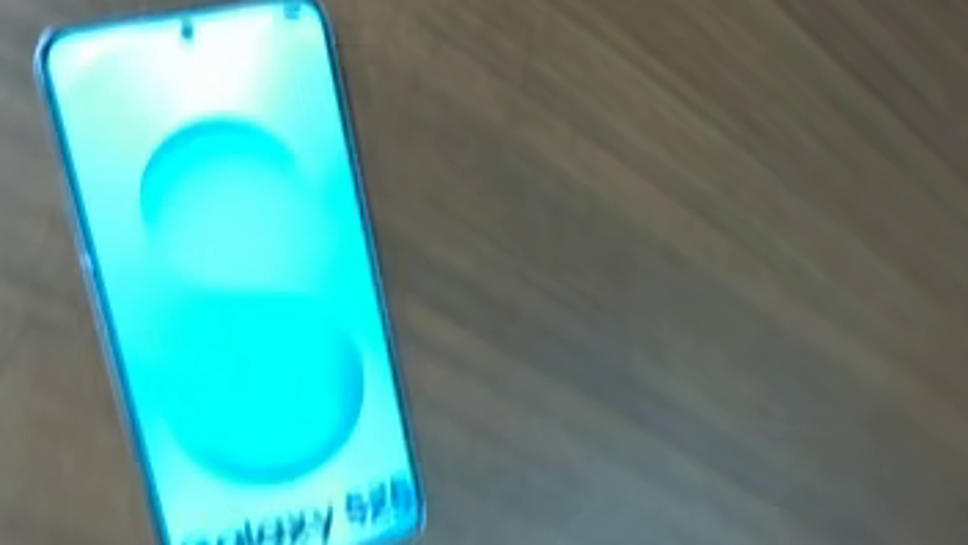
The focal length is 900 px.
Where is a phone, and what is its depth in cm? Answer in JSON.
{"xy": [202, 127], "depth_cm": 21.7}
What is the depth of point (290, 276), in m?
0.227
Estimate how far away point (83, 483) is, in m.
0.224
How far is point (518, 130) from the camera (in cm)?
25.3
